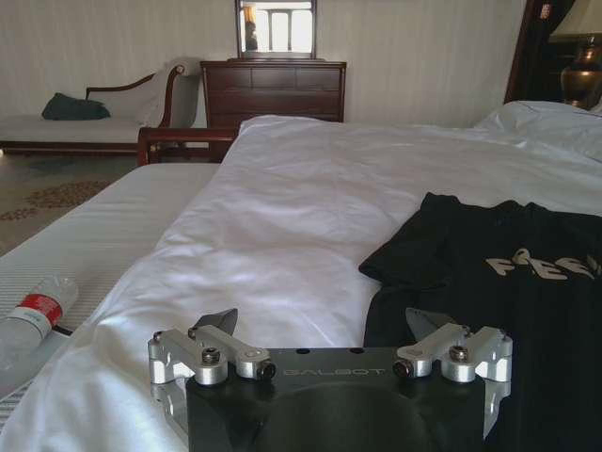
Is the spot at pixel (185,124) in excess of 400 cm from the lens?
No.
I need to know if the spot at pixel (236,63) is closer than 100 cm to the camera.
No.
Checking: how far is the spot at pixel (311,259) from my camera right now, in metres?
0.482 m.
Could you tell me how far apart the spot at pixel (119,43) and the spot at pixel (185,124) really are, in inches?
37.4 in.
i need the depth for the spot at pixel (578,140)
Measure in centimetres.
112.7 cm.
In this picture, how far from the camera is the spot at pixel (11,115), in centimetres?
343.7 cm.
